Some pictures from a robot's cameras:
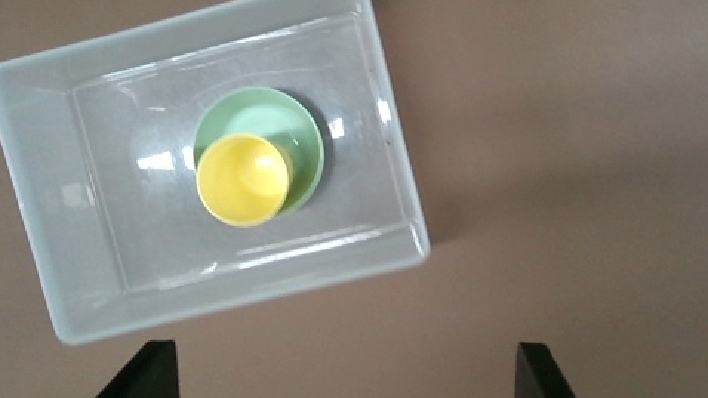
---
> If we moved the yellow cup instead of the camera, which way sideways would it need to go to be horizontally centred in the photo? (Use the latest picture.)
right
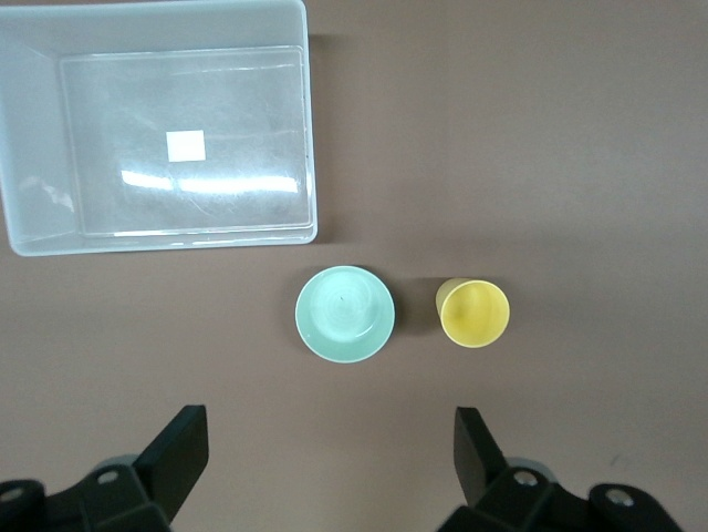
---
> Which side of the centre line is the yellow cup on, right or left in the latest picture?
right
